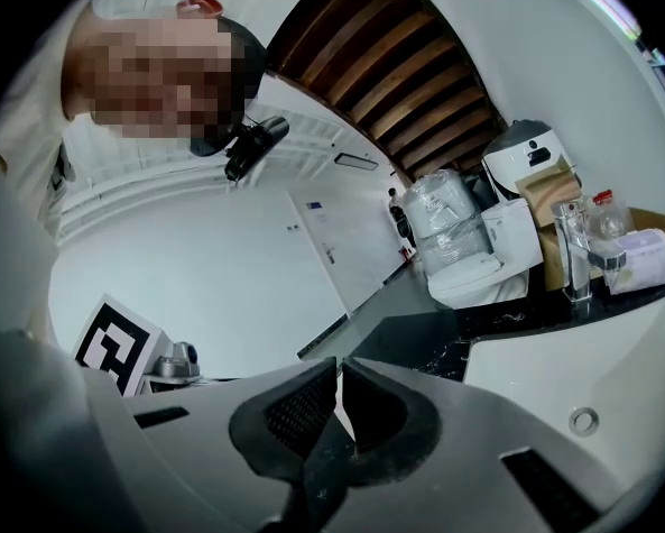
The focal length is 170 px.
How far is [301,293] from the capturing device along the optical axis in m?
2.245

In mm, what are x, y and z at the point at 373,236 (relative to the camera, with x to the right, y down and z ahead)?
(906, -667, 3605)

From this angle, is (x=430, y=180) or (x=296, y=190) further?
(x=296, y=190)

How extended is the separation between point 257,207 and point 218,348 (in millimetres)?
1836

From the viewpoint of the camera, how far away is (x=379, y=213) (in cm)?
400.0

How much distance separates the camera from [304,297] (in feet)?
7.404

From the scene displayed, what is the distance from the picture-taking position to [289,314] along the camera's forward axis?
207.4 centimetres

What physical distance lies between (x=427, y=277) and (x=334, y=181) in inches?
111.01

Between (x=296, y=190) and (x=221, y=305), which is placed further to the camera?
(x=296, y=190)

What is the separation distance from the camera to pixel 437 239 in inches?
47.63

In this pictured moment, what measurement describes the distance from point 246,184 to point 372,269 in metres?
2.624

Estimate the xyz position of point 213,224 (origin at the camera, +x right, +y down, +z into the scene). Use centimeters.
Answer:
(-143.7, -51.0, 179.0)

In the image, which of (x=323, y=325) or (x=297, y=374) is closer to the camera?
(x=297, y=374)

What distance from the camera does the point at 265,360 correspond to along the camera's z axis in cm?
173.8

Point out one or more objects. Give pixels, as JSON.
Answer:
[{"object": "tap", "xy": [571, 253]}]

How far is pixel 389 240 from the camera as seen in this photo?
396.3 cm

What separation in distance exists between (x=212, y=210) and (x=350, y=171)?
10.302 feet

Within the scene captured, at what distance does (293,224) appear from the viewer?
2.453 m
